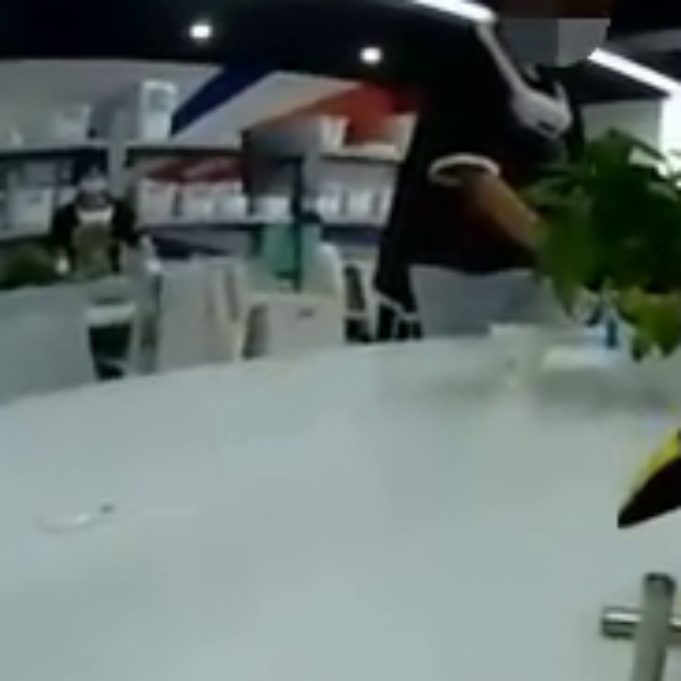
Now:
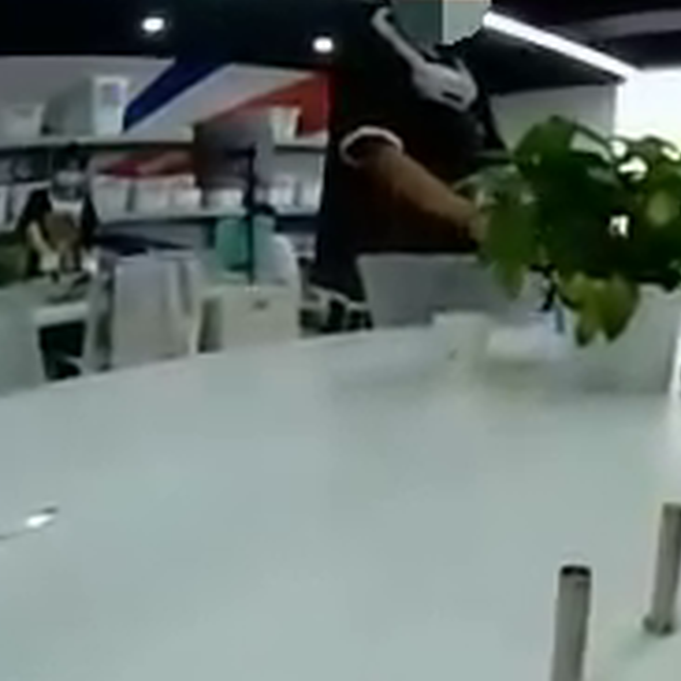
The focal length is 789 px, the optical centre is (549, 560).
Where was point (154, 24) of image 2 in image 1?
[201, 31]
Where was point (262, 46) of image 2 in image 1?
[309, 55]
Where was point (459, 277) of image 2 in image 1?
[528, 293]
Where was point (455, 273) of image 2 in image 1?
[524, 289]
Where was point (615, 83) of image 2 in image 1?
[661, 98]
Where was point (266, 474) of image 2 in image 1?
[325, 478]
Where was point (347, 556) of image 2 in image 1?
[413, 561]
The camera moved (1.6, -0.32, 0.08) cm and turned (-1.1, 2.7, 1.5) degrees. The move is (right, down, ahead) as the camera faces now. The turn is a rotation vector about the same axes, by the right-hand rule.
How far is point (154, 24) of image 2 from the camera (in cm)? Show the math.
Match in image 1: (201, 31)
Lens distortion: too large to triangulate
Depth by eye: about 345.2 cm
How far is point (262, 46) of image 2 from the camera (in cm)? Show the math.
Match in image 1: (309, 55)
Lens distortion: too large to triangulate
Depth by eye: about 387.8 cm
